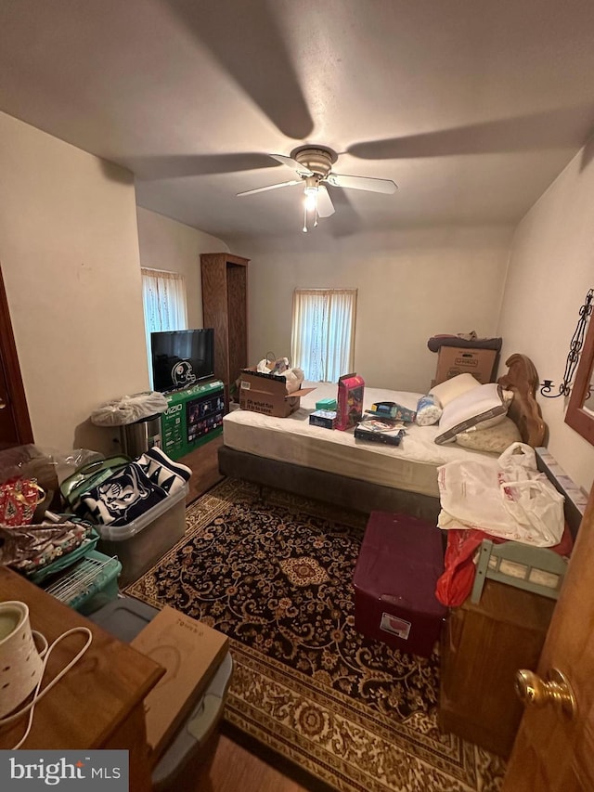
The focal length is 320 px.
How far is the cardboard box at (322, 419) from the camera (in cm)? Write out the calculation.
Endpoints: (308, 419), (335, 419)
Real size: about 20.7 cm
Size in the image = 335 - 308 = 27 px
Depth = focal length * real size / size in the image = 320 * 20.7 / 27 = 245.3 cm
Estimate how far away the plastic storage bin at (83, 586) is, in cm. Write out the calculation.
Endpoints: (60, 601), (116, 558)
Real size: about 29.3 cm
Size in the image = sqrt((116 - 60)^2 + (601 - 558)^2) = 71 px
Depth = focal length * real size / size in the image = 320 * 29.3 / 71 = 132.1 cm
